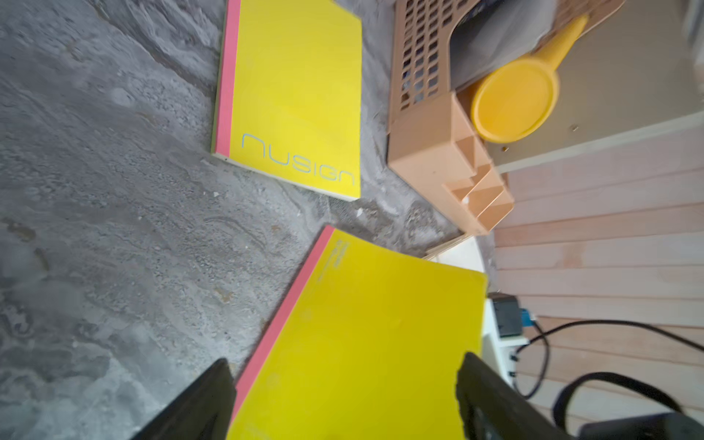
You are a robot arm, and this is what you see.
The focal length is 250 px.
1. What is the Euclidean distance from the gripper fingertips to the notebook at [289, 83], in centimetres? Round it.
About 22 centimeters straight-line.
